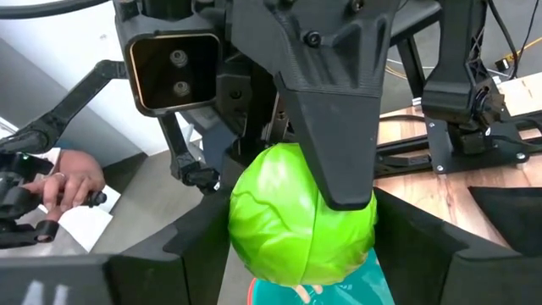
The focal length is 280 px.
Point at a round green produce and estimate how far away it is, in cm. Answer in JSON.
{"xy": [303, 242], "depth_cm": 8.1}
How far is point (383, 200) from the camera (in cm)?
9.2
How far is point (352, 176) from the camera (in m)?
0.08
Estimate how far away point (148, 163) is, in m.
3.86
